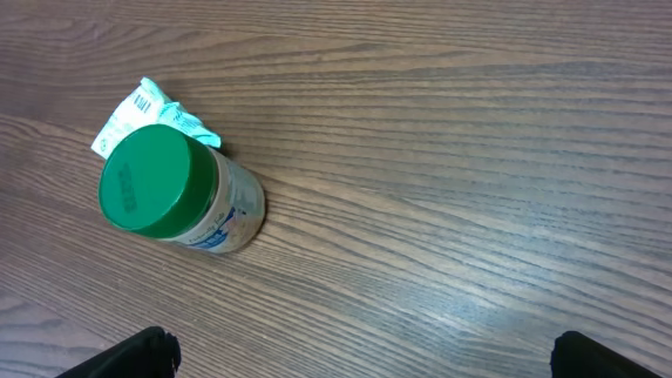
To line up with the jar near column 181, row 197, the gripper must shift left.
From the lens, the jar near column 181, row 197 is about 210 mm away.
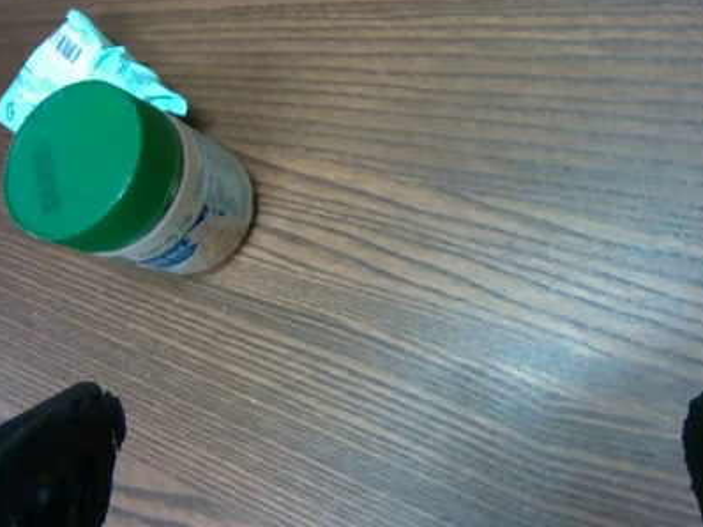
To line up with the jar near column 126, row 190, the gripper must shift left.
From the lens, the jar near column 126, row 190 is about 210 mm away.
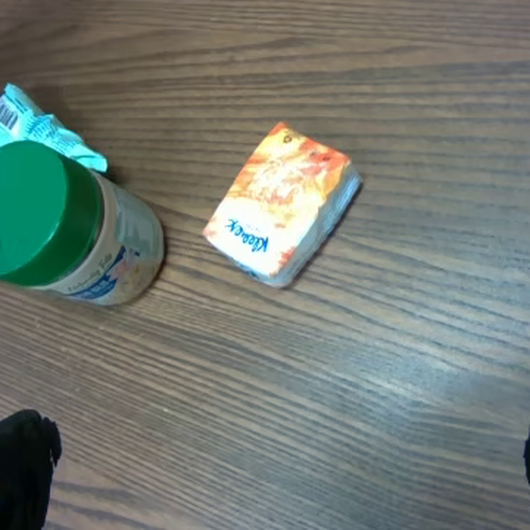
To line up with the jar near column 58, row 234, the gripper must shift left.
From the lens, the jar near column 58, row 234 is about 208 mm away.
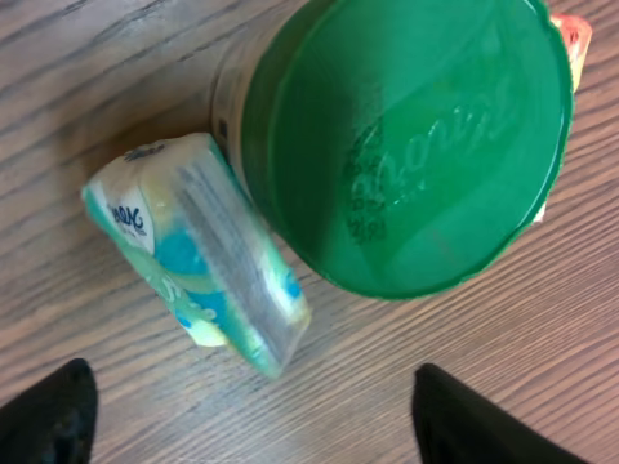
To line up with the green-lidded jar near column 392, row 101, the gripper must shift right.
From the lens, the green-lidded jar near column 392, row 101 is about 77 mm away.
